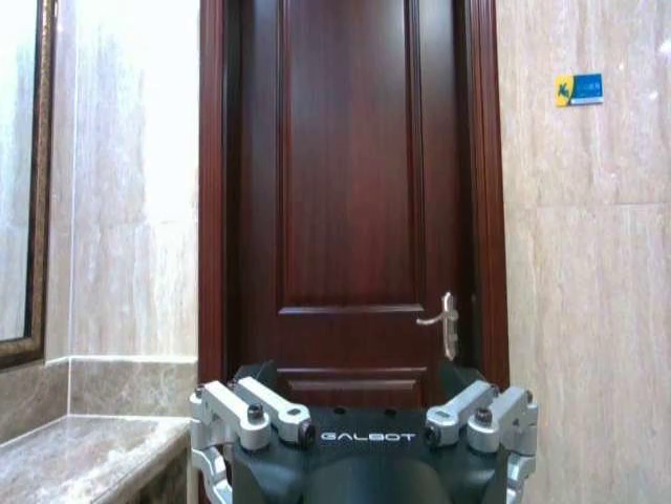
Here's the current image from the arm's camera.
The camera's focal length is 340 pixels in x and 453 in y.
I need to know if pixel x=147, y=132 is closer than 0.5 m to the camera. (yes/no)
no

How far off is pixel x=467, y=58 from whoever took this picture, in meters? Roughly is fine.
Close to 0.95 m.

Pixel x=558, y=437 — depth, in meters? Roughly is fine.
Depth: 0.85 m.

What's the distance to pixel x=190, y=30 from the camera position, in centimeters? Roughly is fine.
97 cm or so.

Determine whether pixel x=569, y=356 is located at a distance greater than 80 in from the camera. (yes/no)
no

